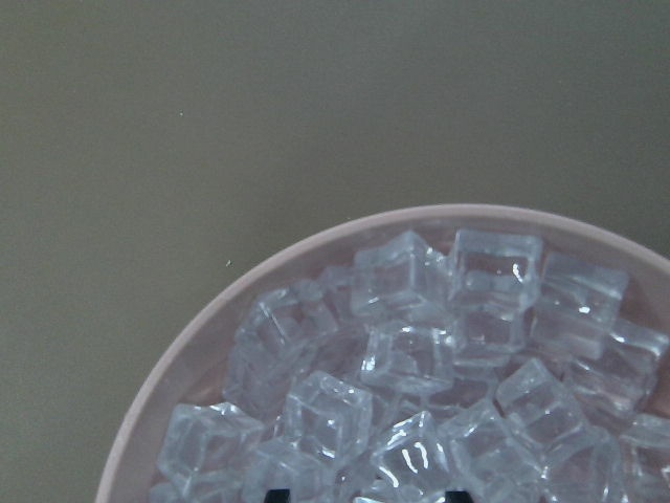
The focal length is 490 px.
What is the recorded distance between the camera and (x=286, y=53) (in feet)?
0.803

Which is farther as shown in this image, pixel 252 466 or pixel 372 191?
pixel 372 191

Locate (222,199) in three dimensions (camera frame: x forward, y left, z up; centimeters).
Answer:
(23.9, 5.6, 2.7)

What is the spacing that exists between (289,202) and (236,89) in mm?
65

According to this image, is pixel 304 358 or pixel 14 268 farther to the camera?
pixel 14 268

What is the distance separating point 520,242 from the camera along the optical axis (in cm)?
13.8

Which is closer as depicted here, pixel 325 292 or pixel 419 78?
pixel 325 292

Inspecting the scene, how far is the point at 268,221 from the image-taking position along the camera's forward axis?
23.6 cm

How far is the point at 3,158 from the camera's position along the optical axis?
0.823ft

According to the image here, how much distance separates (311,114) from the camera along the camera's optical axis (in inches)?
9.46

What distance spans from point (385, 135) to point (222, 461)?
6.27 inches

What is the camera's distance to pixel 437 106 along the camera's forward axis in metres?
0.236

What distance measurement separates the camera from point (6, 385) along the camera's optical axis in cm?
23.8

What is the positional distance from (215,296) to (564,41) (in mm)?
208

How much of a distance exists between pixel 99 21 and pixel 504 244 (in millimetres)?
239

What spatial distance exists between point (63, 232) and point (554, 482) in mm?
240

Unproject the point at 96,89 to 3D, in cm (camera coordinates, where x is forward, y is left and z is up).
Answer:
(25.1, 12.3, 8.5)

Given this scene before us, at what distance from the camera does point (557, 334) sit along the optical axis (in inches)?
5.85

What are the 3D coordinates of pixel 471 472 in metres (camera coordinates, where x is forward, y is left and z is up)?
(0.159, -0.044, -0.071)

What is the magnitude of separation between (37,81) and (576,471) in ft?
0.983

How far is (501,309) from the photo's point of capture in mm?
148
